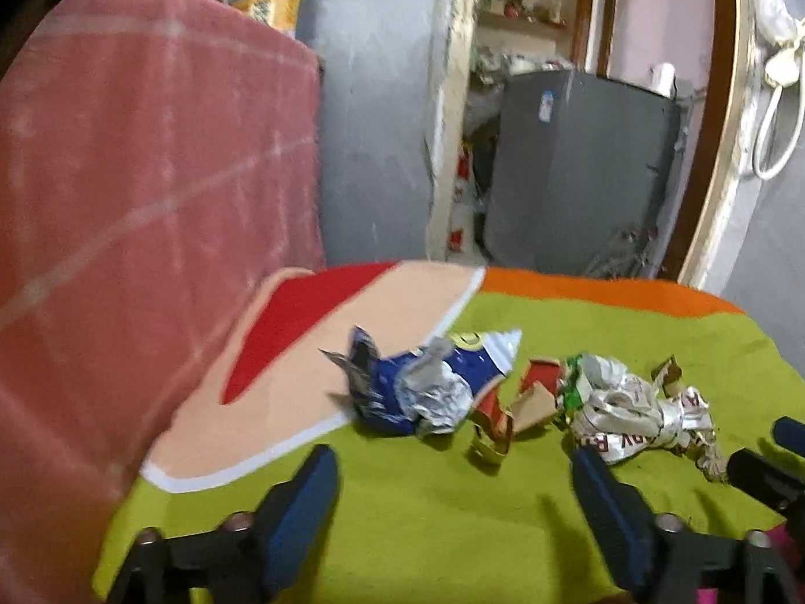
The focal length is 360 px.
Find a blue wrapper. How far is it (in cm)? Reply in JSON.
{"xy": [425, 389], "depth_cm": 15.1}
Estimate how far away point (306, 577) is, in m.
0.093
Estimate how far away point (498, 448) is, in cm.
15.0
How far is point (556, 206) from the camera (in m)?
0.999
